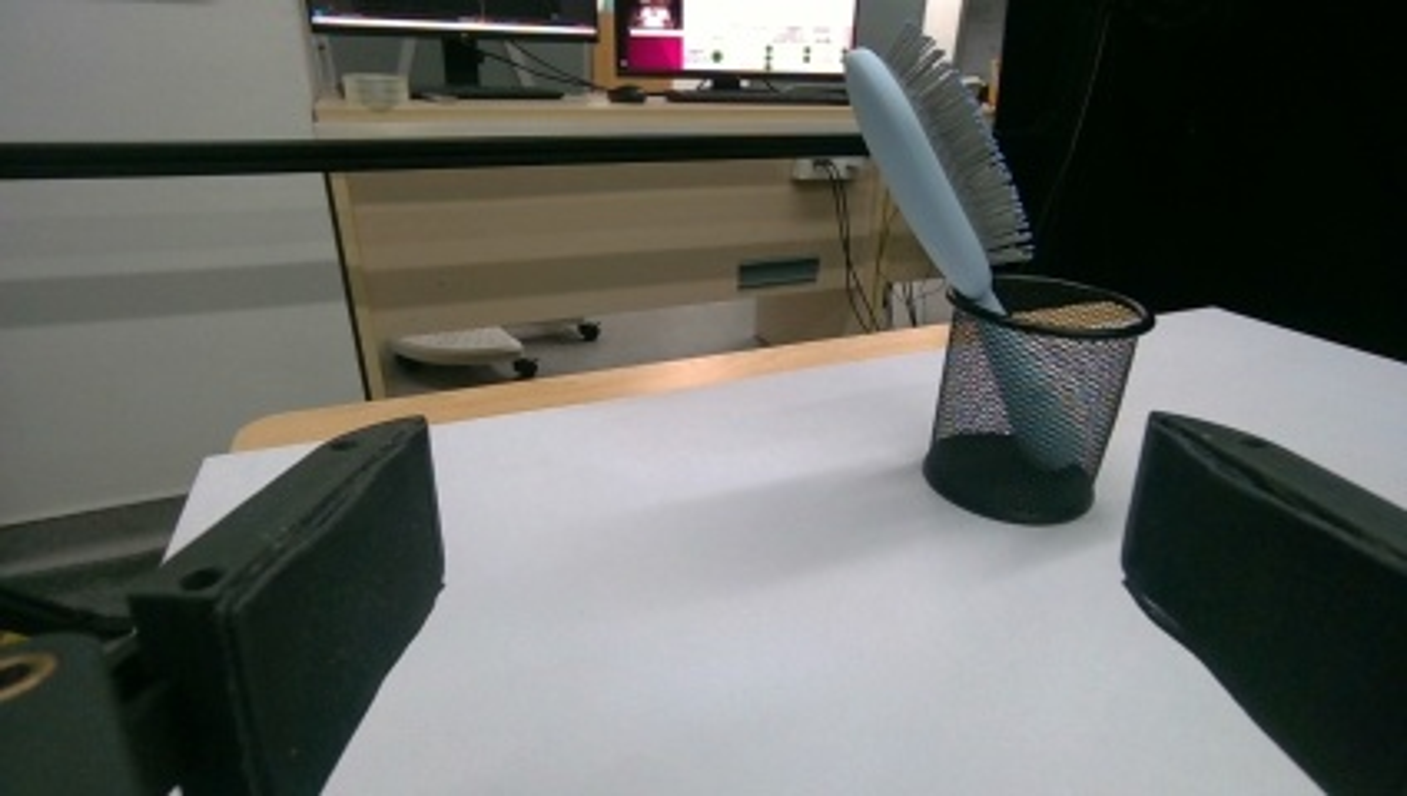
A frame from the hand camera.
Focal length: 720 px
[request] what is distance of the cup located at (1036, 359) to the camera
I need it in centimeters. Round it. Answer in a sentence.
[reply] The cup located at (1036, 359) has a depth from the camera of 31 centimeters.
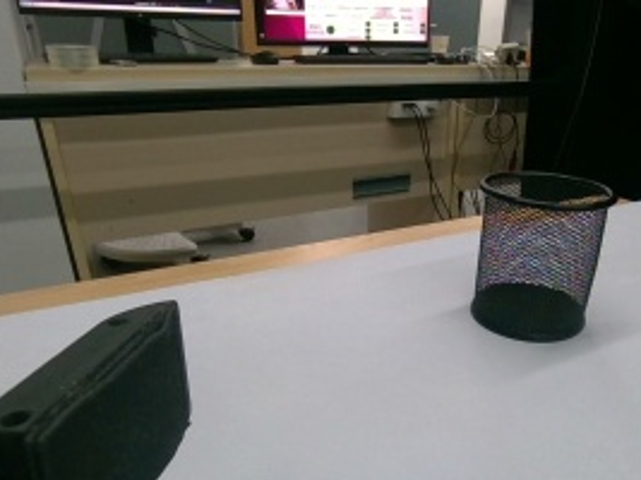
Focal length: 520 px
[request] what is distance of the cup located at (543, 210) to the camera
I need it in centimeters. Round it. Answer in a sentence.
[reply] The cup located at (543, 210) has a depth from the camera of 32 centimeters.
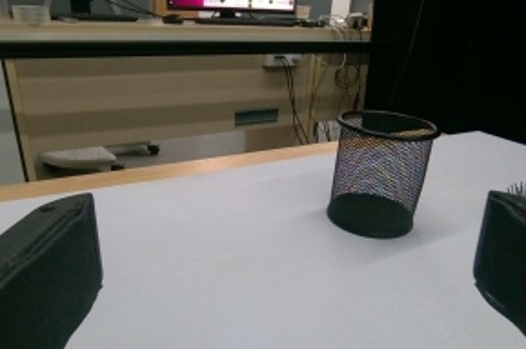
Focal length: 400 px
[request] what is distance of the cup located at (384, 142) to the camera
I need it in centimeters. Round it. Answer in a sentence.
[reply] The cup located at (384, 142) has a depth from the camera of 32 centimeters.
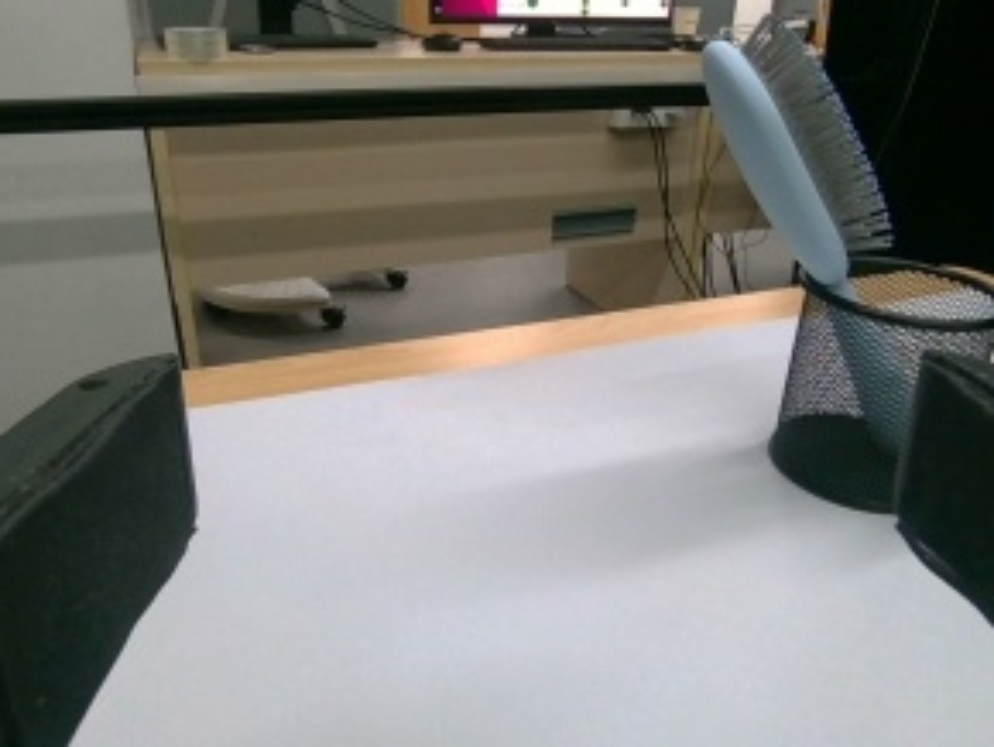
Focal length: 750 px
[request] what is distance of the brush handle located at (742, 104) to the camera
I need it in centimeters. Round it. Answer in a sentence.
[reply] The brush handle located at (742, 104) has a depth from the camera of 29 centimeters.
